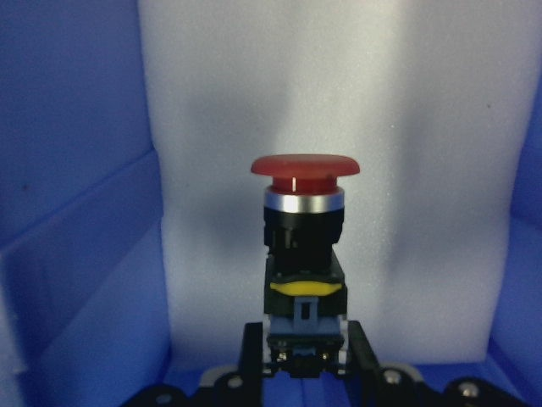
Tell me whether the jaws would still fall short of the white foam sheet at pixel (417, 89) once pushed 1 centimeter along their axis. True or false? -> True
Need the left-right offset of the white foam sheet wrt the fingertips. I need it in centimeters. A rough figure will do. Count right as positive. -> +5
